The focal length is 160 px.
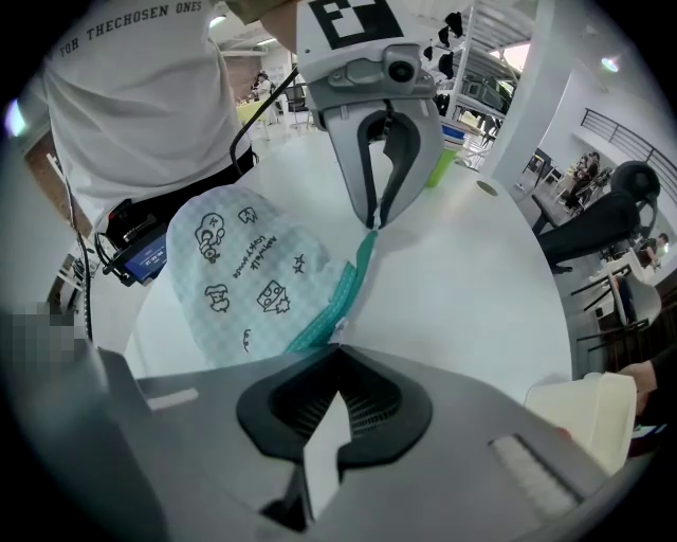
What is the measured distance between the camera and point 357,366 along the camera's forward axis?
8.1cm

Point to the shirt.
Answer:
(136, 85)

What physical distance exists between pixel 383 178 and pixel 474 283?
21.4 cm

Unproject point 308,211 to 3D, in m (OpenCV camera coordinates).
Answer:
(-0.044, -0.070, 0.194)

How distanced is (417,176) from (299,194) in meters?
0.166

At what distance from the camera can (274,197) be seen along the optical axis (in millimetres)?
210

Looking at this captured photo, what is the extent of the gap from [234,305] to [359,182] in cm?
13.7

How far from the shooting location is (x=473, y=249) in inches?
6.72

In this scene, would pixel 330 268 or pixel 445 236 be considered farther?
pixel 445 236

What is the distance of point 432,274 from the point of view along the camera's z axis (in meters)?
0.149

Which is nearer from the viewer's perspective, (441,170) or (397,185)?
(397,185)

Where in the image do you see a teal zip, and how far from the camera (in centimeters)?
(345,292), 11.6 centimeters

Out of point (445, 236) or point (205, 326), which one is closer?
point (205, 326)

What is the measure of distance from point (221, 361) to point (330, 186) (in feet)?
0.801

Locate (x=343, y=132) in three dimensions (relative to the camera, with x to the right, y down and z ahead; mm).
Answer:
(1, -101, 100)

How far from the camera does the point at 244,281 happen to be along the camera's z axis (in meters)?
0.118

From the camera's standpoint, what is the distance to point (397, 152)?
0.124 metres

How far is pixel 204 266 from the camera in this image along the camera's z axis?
11.3 cm

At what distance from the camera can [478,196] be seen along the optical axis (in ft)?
0.824
